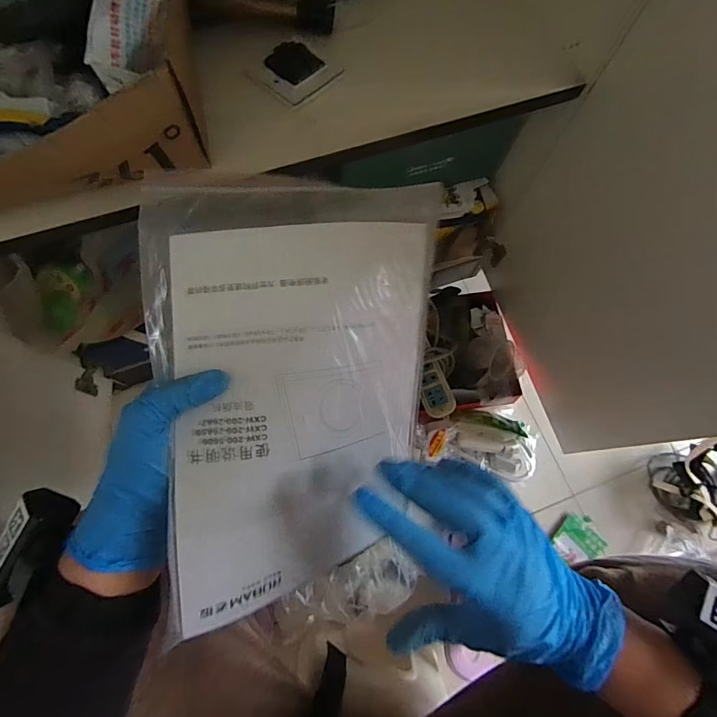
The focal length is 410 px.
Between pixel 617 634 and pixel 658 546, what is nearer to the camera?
pixel 617 634

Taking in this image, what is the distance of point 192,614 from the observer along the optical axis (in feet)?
0.87

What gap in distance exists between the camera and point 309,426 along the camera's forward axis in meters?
0.28

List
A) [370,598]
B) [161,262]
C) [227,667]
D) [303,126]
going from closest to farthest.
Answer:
1. [161,262]
2. [227,667]
3. [303,126]
4. [370,598]

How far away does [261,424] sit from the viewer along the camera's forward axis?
0.864ft

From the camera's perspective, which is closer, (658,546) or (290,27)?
(290,27)

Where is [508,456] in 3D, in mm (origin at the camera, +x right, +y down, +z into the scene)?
(281, 181, 797)

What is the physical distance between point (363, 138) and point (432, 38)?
0.696ft

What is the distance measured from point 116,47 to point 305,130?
0.603 ft

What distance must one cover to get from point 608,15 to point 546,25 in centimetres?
7.7

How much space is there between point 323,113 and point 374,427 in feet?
1.16

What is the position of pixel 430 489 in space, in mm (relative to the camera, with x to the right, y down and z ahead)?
(44, 79, 258)

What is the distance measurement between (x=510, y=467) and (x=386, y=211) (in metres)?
0.64

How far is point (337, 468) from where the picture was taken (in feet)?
0.98

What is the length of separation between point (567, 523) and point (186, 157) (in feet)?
2.78

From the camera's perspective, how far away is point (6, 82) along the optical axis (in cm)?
31.2

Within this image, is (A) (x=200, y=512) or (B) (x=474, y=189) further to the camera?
(B) (x=474, y=189)

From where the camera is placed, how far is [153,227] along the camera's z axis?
258 mm

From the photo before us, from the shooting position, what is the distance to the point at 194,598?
0.867ft

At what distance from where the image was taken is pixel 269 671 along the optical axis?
1.334 ft

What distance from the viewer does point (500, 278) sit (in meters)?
0.80

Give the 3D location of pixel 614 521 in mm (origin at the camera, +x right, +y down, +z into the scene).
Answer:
(468, 295, 791)

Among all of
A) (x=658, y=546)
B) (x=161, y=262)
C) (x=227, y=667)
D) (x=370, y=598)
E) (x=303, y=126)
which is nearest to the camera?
(x=161, y=262)
